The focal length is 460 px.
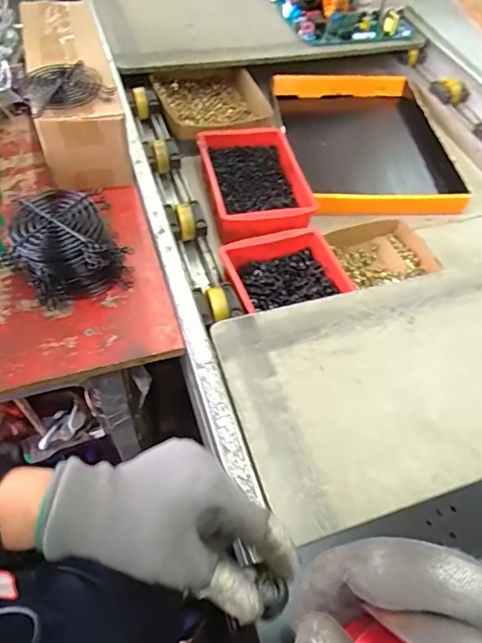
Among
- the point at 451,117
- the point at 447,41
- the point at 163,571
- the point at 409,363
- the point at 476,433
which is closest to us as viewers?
the point at 163,571

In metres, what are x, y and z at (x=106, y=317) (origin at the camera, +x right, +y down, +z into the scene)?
(-0.137, -0.004, 0.471)

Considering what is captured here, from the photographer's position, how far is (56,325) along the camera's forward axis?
0.462 metres

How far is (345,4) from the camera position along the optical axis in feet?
2.791

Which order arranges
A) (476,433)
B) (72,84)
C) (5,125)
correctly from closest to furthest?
(476,433) < (72,84) < (5,125)

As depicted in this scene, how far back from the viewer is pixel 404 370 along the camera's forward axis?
457mm

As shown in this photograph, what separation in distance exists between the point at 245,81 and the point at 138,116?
0.205 meters

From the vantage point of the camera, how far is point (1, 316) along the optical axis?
1.523 ft

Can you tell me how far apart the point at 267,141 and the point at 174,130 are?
143 mm

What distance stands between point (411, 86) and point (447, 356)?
0.620 m

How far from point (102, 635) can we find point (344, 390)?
331 mm

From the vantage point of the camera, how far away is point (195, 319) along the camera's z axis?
18.29 inches

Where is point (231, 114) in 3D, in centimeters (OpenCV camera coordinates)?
(-1.7, -35.4, 78.7)

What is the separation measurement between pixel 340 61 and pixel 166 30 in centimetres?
42.9

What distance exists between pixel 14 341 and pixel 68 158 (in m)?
0.226

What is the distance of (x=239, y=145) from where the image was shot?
0.707 m

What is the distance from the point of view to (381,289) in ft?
1.683

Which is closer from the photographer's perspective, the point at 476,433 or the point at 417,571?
the point at 417,571

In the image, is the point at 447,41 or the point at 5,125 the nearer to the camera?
the point at 5,125

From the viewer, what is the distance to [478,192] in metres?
0.727

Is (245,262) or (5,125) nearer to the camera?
(245,262)

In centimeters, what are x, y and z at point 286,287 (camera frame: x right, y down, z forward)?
(5.3, -4.0, 54.6)

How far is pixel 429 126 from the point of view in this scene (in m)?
0.784
